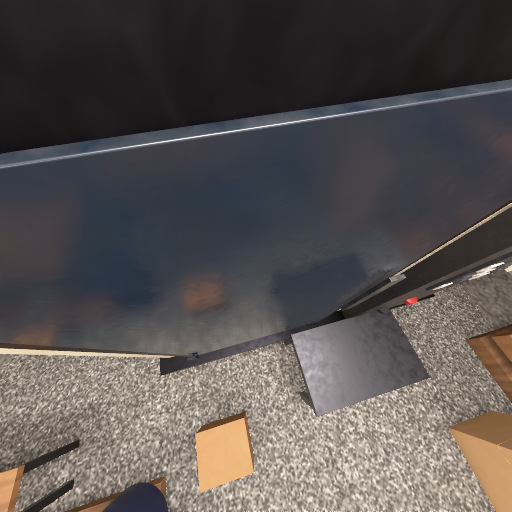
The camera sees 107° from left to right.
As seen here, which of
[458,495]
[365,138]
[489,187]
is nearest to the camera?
[365,138]

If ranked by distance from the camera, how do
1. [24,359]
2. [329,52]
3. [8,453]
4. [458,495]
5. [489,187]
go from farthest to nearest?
[24,359] → [8,453] → [458,495] → [489,187] → [329,52]

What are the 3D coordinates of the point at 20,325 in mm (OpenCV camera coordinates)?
(-381, 112, 306)

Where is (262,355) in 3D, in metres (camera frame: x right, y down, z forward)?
(0.078, 1.199, 2.279)

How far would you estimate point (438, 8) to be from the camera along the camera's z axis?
0.119 metres

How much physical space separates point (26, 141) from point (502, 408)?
377.1cm

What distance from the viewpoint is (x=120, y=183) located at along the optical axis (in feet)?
0.484

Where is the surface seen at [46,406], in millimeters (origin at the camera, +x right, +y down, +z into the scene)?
(-2283, 1640, 2061)

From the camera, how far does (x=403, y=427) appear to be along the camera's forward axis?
6.403 ft

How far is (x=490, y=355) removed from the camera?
83.72 inches

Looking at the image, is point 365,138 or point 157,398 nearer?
point 365,138

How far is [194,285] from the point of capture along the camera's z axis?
34.4cm

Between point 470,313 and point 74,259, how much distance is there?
3.868m

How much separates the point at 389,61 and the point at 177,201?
19.5cm

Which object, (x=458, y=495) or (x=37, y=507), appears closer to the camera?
(x=37, y=507)

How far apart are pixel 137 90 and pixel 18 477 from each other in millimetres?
2738

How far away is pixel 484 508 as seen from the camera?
168.4 centimetres

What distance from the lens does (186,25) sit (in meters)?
0.099

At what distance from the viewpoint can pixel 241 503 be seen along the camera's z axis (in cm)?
171.1

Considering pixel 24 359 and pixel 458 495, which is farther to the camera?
pixel 24 359

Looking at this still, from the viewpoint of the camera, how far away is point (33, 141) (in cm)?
12.4

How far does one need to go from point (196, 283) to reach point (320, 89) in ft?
1.001

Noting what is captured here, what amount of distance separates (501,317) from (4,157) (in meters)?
4.191
